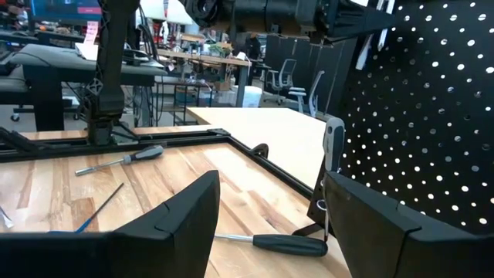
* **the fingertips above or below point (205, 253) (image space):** above
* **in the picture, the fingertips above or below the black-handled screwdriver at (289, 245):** above
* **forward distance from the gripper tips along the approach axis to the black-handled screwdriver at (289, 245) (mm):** 213
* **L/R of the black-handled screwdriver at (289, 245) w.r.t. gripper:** right
